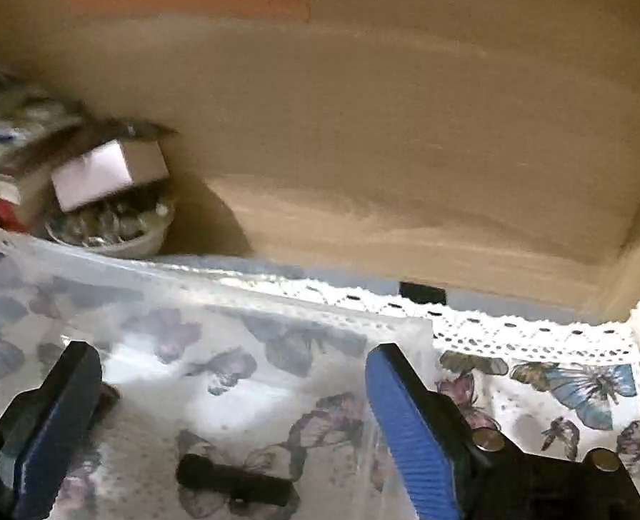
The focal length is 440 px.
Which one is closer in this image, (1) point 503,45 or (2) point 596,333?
(1) point 503,45

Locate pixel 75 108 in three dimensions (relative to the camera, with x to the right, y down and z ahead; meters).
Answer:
(-0.211, -0.135, 0.328)

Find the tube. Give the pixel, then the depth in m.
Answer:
(236, 482), 0.203 m

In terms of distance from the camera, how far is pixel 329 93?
1.037ft

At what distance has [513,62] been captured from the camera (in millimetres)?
281

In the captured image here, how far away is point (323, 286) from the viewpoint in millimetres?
335

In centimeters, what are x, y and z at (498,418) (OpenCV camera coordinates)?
(12.5, 10.6, 26.8)

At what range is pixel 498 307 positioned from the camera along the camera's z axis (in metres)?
0.34

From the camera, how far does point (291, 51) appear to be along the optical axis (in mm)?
299

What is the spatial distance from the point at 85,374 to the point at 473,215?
0.33 m

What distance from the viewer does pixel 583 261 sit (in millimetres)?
364

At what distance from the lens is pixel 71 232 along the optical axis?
30.5cm

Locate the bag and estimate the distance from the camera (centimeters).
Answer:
[243, 375], 27.6 centimeters

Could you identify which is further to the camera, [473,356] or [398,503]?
[473,356]

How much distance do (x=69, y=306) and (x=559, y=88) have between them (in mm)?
410

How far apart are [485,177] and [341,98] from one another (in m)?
0.13

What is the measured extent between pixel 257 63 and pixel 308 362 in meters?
0.22

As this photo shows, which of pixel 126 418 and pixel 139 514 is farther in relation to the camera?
pixel 126 418

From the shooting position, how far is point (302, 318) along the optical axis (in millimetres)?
318
